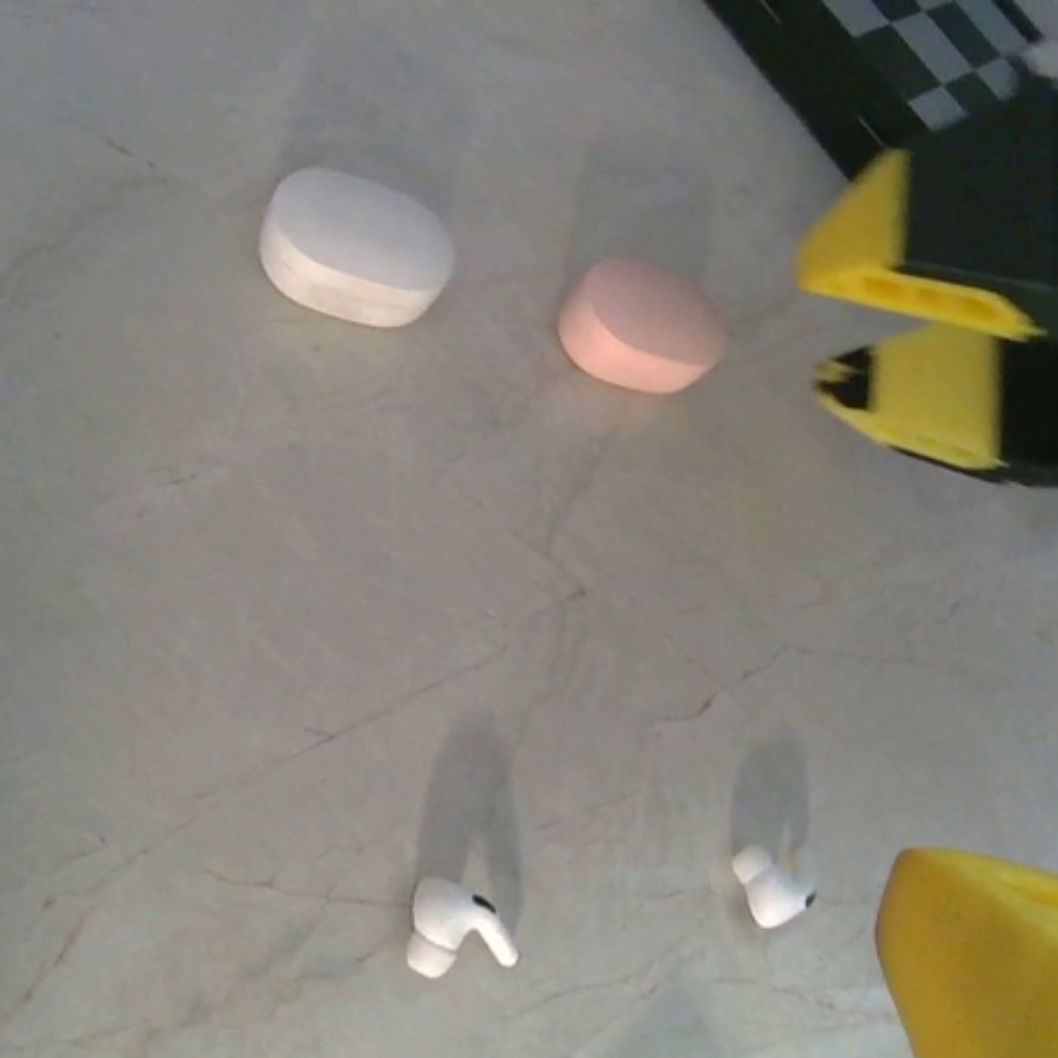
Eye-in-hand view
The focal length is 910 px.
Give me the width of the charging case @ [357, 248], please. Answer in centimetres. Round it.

6 centimetres

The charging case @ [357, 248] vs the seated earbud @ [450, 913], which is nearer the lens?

The seated earbud

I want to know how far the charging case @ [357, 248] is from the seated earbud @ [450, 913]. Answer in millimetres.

187 millimetres

